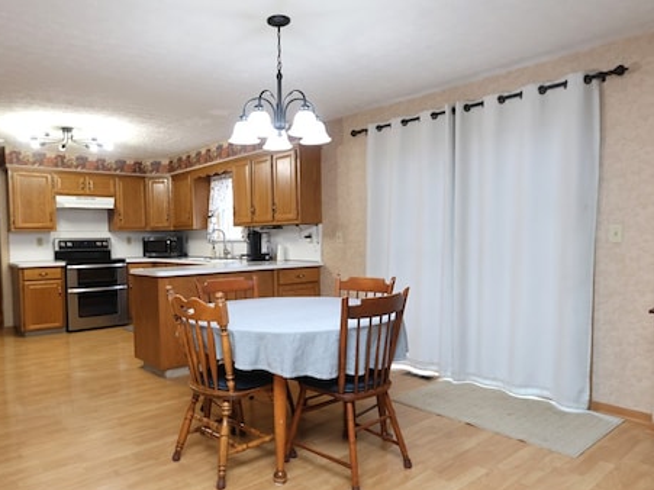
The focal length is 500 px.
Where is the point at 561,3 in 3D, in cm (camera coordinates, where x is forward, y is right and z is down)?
(260, 114, -118)

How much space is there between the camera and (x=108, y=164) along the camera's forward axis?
6.45 metres

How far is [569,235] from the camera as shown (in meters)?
3.24

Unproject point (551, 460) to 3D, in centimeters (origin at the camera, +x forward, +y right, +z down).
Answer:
(254, 111, 107)

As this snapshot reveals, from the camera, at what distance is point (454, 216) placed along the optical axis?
12.7 ft

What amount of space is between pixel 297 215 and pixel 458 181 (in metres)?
1.58

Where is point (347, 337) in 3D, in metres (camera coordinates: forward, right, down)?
(2.18, 0.08, 0.40)

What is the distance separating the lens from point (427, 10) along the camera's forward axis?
2597 mm

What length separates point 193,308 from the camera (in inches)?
86.1

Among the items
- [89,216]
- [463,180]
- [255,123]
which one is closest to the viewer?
[255,123]

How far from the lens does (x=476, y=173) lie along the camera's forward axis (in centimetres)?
374

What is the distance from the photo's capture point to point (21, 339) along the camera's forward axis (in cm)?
528

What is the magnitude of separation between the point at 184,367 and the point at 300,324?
2.08 m

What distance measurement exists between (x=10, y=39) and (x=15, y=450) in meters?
2.25

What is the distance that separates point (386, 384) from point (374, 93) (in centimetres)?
251

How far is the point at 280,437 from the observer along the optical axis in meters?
2.28

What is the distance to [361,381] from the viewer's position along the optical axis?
7.82 feet

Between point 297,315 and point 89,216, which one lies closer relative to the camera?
point 297,315

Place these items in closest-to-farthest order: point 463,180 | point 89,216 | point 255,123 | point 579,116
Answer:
point 255,123
point 579,116
point 463,180
point 89,216

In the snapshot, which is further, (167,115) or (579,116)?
(167,115)

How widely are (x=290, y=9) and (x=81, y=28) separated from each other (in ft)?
3.67

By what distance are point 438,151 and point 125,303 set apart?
170 inches

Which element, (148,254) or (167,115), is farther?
(148,254)
